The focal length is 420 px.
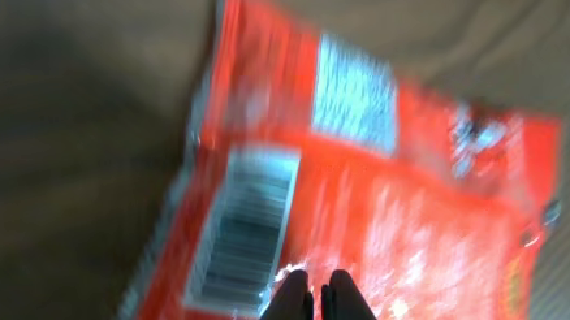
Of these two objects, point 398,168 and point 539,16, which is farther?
point 539,16

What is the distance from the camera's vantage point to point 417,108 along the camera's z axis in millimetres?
173

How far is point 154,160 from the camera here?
0.128 metres

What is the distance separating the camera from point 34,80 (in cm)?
11.8

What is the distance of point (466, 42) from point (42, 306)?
20.2cm

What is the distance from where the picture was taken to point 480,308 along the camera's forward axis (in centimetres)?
16.8

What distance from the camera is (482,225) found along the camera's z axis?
17.3 cm

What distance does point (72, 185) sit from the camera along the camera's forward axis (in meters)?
0.117

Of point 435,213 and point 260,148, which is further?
point 435,213

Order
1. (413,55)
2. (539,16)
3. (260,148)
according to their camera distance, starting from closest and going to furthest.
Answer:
(260,148), (413,55), (539,16)

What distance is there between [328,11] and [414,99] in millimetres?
51

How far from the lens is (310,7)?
6.48 inches

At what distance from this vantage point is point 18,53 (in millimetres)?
117

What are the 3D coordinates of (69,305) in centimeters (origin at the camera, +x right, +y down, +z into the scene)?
(-5.4, 3.7, 11.2)

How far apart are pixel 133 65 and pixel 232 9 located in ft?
0.131

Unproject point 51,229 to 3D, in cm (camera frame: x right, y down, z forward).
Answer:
(-6.0, 1.8, 11.3)

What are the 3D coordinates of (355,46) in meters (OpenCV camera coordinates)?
(0.029, -0.047, 0.171)

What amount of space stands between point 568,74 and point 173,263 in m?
0.250

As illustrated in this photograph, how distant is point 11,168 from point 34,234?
0.018 metres

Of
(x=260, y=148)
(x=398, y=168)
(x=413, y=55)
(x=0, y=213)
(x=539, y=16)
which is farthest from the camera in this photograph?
(x=539, y=16)

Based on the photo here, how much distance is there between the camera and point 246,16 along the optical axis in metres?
0.147

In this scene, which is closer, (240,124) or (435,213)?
(240,124)

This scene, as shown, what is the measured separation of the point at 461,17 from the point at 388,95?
7.8cm
